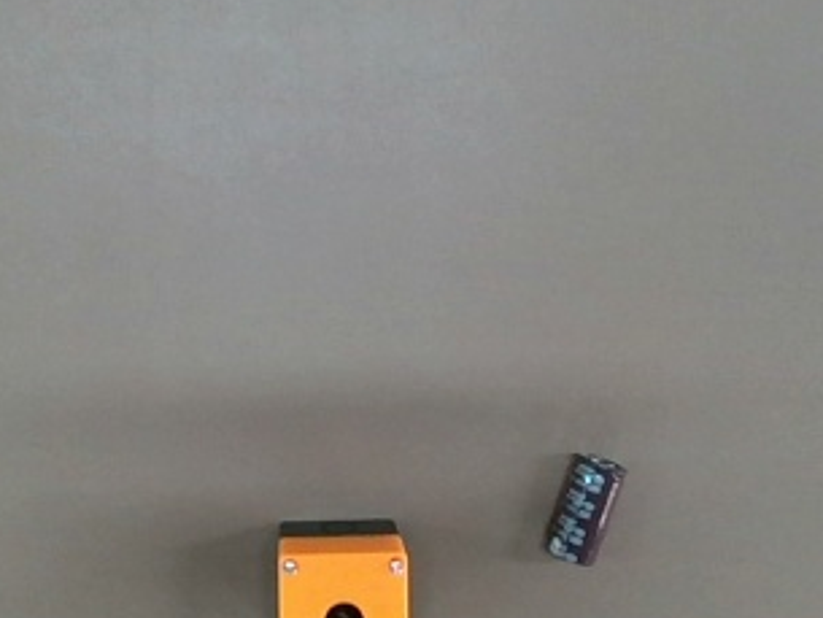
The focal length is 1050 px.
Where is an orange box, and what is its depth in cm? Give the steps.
Location: (341, 570)
Endpoints: (279, 604), (408, 604)
Size in the image = 408 - 279 = 129 px
True size ≈ 7.2 cm
Distance from the camera = focal length * true size / size in the image = 1050 * 7.2 / 129 = 58.6 cm
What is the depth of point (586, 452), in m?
0.631
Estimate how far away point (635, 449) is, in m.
0.630
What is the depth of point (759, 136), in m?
0.610
